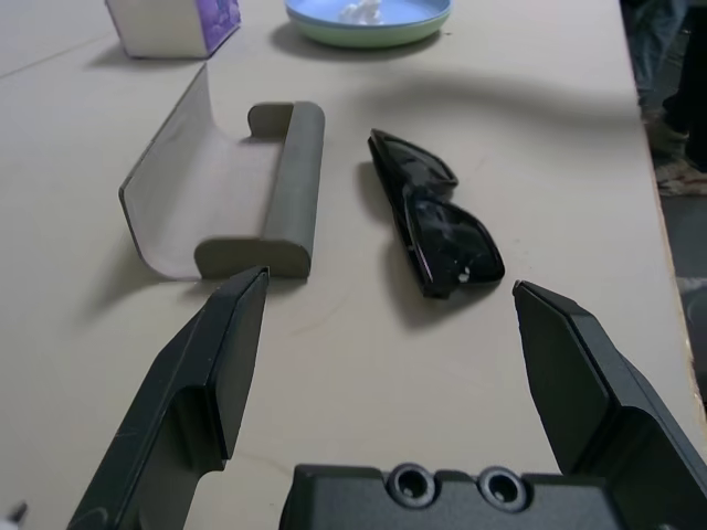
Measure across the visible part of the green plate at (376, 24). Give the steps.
Real span ~ 16.2 cm
Edge pixels: (294, 24), (442, 24)
Span in pixels = 442 - 294 = 148 px
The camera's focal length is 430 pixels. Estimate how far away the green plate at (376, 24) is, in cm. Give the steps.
Distance = focal length * real span / span in pixels = 430 * 16.2 / 148 = 47.1 cm
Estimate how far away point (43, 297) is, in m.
0.224
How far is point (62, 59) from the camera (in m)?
0.463
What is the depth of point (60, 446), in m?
0.173
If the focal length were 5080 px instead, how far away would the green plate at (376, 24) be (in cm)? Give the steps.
Distance = focal length * real span / span in pixels = 5080 * 16.2 / 148 = 556.1 cm
